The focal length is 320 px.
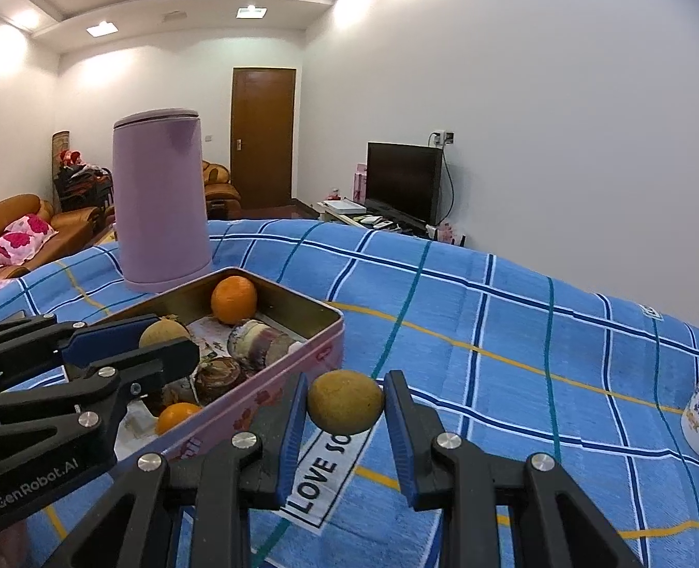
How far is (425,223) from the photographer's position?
68.29 inches

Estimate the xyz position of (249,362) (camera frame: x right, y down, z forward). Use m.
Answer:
(-0.075, 0.059, 0.226)

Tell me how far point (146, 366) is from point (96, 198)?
4.056 m

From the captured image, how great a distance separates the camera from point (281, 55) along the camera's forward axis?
11.611ft

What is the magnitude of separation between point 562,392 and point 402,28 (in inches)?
99.70

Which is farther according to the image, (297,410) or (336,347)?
(336,347)

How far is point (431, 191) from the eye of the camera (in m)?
1.690

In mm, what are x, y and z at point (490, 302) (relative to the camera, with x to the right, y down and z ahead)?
(148, 19, 311)

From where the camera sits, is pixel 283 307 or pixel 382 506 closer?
pixel 382 506

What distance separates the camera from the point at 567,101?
3.100ft

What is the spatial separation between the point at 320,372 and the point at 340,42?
11.567ft

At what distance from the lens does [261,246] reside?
0.423 meters

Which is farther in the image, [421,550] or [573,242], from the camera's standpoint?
[573,242]

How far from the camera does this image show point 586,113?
0.884 m

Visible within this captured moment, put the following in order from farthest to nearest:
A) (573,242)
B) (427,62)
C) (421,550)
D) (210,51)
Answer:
(210,51), (427,62), (573,242), (421,550)

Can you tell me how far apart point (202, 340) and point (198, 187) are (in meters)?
0.212

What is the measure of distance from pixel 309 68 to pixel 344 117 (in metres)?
1.461

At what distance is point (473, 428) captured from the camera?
0.199m

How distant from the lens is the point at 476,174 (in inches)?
60.30

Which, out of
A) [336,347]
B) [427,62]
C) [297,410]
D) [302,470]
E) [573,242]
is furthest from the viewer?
[427,62]

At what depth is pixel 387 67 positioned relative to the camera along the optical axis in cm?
203.9

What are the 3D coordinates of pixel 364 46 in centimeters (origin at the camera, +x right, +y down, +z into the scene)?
(14.2, -212.2, 225.2)

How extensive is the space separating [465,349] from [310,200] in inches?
147.17
